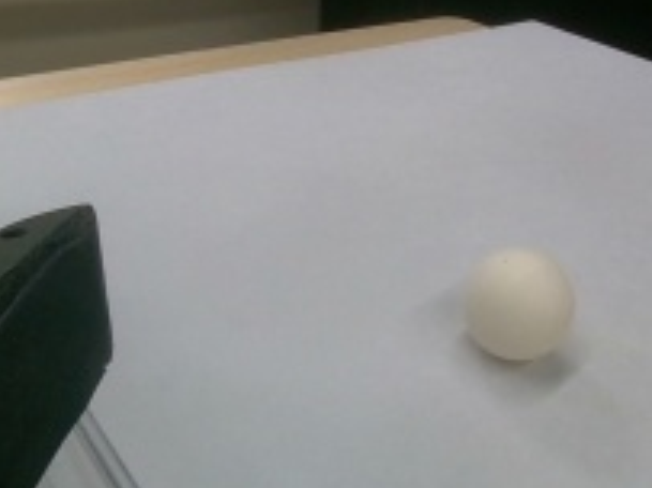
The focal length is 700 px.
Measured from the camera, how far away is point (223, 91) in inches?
17.71

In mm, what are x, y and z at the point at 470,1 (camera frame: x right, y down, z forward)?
(286, -480, 1331)

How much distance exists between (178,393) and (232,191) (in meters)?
0.13

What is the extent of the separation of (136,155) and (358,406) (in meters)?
0.20

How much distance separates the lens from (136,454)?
0.699ft

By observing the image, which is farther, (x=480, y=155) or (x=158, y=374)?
(x=480, y=155)

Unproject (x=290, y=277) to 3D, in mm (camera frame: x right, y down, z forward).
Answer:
(-14, 13, 290)

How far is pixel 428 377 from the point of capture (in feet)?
0.81

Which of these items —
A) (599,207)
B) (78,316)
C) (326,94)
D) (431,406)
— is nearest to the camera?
(78,316)

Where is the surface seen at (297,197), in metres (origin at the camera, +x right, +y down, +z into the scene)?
(-0.014, -0.023, 0.343)

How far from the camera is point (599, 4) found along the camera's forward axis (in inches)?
41.52

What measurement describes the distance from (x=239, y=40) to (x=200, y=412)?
1677mm

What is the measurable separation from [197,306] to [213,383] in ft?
0.14

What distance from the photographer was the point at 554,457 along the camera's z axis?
0.22 metres

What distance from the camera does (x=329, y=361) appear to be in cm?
25.0

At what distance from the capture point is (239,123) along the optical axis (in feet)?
1.34

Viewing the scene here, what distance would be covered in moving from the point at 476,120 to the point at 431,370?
239 mm

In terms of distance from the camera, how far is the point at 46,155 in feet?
1.18

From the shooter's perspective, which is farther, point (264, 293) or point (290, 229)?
point (290, 229)

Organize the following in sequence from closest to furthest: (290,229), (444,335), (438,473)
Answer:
1. (438,473)
2. (444,335)
3. (290,229)

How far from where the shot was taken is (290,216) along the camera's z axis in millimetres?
328

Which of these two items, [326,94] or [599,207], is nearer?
[599,207]

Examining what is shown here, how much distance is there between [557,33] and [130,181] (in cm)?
45.1
